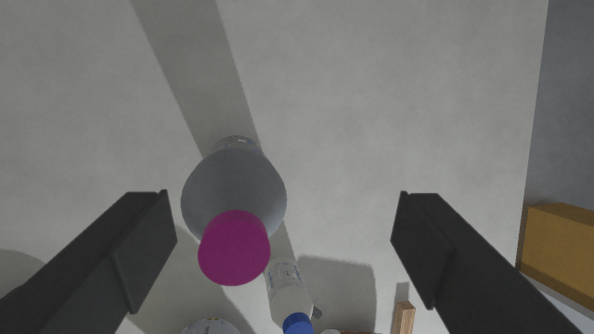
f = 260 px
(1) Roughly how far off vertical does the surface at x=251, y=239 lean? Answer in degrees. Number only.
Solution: 90
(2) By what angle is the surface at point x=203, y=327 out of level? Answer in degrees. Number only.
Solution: 80
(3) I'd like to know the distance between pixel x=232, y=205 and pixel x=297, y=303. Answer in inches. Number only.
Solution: 8
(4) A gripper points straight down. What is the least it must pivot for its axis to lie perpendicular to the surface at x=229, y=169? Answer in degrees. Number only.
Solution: 64
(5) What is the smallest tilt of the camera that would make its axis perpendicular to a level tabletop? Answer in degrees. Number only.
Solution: 17
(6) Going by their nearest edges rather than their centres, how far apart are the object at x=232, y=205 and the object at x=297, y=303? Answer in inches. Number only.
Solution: 4
